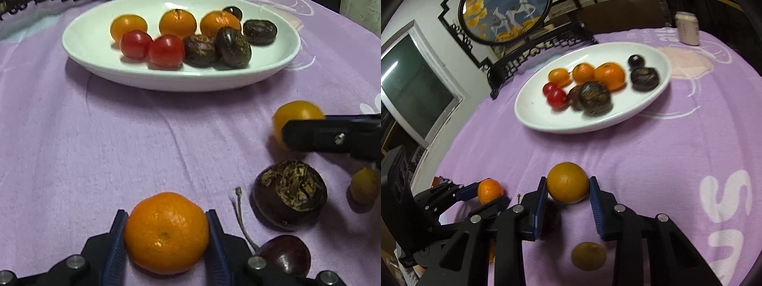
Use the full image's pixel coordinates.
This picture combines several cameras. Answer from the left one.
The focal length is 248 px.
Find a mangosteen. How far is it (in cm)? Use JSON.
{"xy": [290, 195], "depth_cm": 11.3}
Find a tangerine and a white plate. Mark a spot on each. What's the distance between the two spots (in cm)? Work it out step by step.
Tangerine: at (166, 233), depth ≈ 9.9 cm
White plate: at (93, 42), depth ≈ 24.9 cm
Difference in the image plane ≈ 17.6 cm
Depth difference = 24.9 - 9.9 = 15.0 cm
Straight-line distance = √(difference in the image plane² + depth difference²) = √(17.6² + 15.0²) = 23.1 cm
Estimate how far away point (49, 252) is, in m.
0.118
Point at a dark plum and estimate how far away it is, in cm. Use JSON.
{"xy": [285, 255], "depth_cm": 9.2}
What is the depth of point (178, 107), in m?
0.189
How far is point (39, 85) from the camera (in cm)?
22.3
